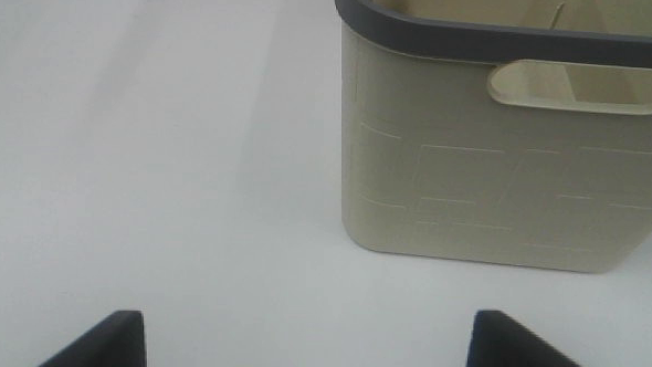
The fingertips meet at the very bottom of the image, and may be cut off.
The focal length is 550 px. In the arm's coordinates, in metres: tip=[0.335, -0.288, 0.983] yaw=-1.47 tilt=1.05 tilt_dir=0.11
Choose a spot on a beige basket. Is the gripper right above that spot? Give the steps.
Beige basket: at (472, 192)
Going straight down, the gripper lands: below the picture
Gap right in the picture ~ 0.103 m
Gap up in the picture ~ 0.168 m
Picture right, in the arm's axes = (cos(yaw), sin(yaw)) = (cos(-1.47), sin(-1.47)) = (0.101, -0.995)
Picture up, in the arm's axes = (-sin(yaw), cos(yaw)) = (0.995, 0.101)
Move = gap right * picture right + gap up * picture up = 0.103 * (0.101, -0.995) + 0.168 * (0.995, 0.101) = (0.178, -0.086) m
Target = tip + move = (0.335, -0.288) + (0.178, -0.086) = (0.513, -0.374) m
Length of the move = sqrt(0.178**2 + (-0.086)**2) = 0.198 m
Lined up (within 0.02 m)? 0.198 >= 0.02, so no
